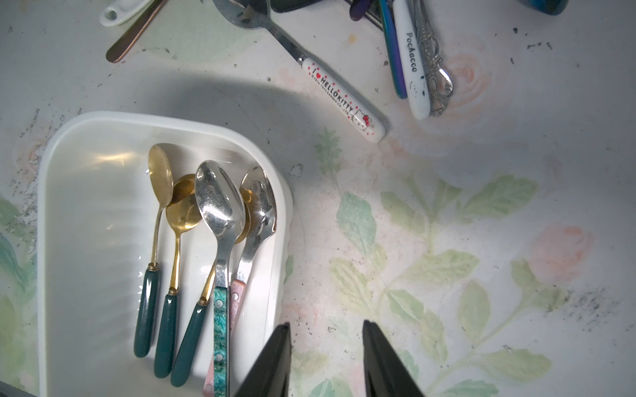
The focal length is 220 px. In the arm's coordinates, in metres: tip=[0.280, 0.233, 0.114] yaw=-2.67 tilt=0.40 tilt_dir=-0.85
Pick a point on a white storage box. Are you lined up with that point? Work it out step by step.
White storage box: at (93, 257)
Going straight down, the gripper lands at: (331, 253)
Offset right in the image ~ -0.186 m
Offset up in the image ~ 0.002 m
Image right, in the arm's axes = (cos(yaw), sin(yaw)) = (cos(-2.67), sin(-2.67)) = (-0.891, -0.454)
Image up, in the arm's axes = (-sin(yaw), cos(yaw)) = (0.454, -0.891)
Move = offset right * image right + offset up * image up = -0.186 * (-0.891, -0.454) + 0.002 * (0.454, -0.891) = (0.167, 0.083) m
Target = tip + move = (0.280, 0.233) + (0.167, 0.083) = (0.447, 0.316) m
Distance to move = sqrt(0.167**2 + 0.083**2) = 0.186 m
Lined up (within 0.02 m)? 0.186 >= 0.02, so no
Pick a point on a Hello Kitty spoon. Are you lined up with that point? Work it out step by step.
Hello Kitty spoon: at (344, 99)
Going straight down, the gripper lands at: (331, 253)
Offset right in the image ~ 0.009 m
Offset up in the image ~ 0.119 m
Image right, in the arm's axes = (cos(yaw), sin(yaw)) = (cos(-2.67), sin(-2.67)) = (-0.891, -0.454)
Image up, in the arm's axes = (-sin(yaw), cos(yaw)) = (0.454, -0.891)
Move = offset right * image right + offset up * image up = 0.009 * (-0.891, -0.454) + 0.119 * (0.454, -0.891) = (0.046, -0.110) m
Target = tip + move = (0.280, 0.233) + (0.046, -0.110) = (0.326, 0.123) m
Distance to move = sqrt(0.046**2 + (-0.110)**2) = 0.119 m
Lined up (within 0.02 m)? 0.119 >= 0.02, so no
